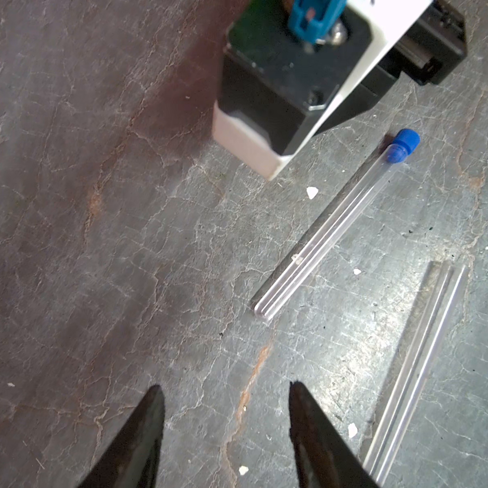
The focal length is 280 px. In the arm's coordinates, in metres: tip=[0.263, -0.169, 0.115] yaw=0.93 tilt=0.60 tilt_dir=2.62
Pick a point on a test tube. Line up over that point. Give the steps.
Test tube: at (307, 258)
Going straight down, the gripper lands at: (239, 335)
Offset right in the image ≈ 0.051 m
Offset up in the image ≈ 0.053 m
Image right, in the arm's axes = (cos(yaw), sin(yaw)) = (cos(0.93), sin(0.93)) = (0.598, 0.802)
Image up, in the arm's axes = (-sin(yaw), cos(yaw)) = (-0.802, 0.598)
Move = offset right × image right + offset up × image up = 0.051 × (0.598, 0.802) + 0.053 × (-0.802, 0.598) = (-0.012, 0.073) m
Goal = tip + move = (0.263, -0.169) + (-0.012, 0.073) = (0.251, -0.096) m
Distance to move = √((-0.012)² + 0.073²) = 0.074 m
Lined up before the move (within 0.02 m)? 0.074 ≥ 0.02, so no
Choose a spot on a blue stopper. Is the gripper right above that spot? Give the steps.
Blue stopper: at (407, 139)
Going straight down, the gripper lands at: (239, 335)
Offset right in the image ≈ 0.119 m
Offset up in the image ≈ 0.130 m
Image right, in the arm's axes = (cos(yaw), sin(yaw)) = (cos(0.93), sin(0.93)) = (0.598, 0.802)
Image up, in the arm's axes = (-sin(yaw), cos(yaw)) = (-0.802, 0.598)
Move = offset right × image right + offset up × image up = 0.119 × (0.598, 0.802) + 0.130 × (-0.802, 0.598) = (-0.033, 0.173) m
Goal = tip + move = (0.263, -0.169) + (-0.033, 0.173) = (0.230, 0.004) m
Distance to move = √((-0.033)² + 0.173²) = 0.176 m
Lined up (within 0.02 m)? 0.176 ≥ 0.02, so no
